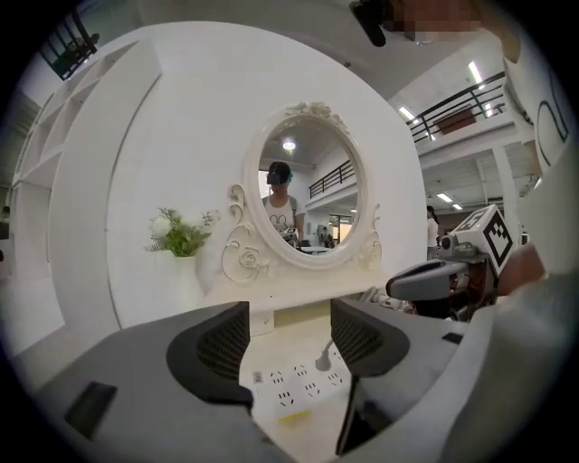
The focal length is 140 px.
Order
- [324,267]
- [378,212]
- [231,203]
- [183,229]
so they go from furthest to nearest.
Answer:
[378,212] → [324,267] → [231,203] → [183,229]

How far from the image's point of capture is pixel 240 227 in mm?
395

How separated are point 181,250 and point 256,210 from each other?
233 millimetres

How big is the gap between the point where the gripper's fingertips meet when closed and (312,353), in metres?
0.25

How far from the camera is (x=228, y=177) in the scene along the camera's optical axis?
399 millimetres

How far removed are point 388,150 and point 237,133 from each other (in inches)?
32.99

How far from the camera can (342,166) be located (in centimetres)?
57.4

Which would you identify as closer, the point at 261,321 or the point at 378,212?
the point at 261,321

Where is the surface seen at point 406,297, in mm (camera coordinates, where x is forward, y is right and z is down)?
(123, 136, 77)

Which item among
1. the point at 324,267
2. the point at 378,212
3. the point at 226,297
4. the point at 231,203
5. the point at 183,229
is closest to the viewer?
the point at 183,229

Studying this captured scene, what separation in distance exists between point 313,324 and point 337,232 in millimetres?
354

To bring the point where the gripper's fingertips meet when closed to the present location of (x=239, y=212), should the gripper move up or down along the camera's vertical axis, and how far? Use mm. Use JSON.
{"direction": "up", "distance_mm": 112}

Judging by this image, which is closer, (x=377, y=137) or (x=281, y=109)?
(x=281, y=109)

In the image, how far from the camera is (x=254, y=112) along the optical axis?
425 millimetres

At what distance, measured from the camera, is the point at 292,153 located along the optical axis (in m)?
0.49

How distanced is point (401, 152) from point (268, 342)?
1.25 m

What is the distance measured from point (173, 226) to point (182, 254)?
7.2 centimetres

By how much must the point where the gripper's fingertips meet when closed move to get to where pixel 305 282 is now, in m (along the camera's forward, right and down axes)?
(0.345, 0.042, 0.123)

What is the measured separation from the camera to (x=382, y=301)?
388mm

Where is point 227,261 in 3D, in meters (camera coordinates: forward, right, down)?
(0.380, -0.190, 0.089)

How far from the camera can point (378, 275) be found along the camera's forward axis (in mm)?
551

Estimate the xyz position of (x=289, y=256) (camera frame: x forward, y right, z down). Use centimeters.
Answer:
(43.4, -0.6, 7.9)

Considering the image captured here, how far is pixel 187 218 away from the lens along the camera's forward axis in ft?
1.02

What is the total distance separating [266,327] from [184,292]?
0.23 meters

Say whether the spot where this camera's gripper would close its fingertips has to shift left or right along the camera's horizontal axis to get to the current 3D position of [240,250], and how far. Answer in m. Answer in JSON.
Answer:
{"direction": "left", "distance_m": 0.162}

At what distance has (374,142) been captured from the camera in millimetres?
607

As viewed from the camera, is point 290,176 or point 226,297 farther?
point 290,176
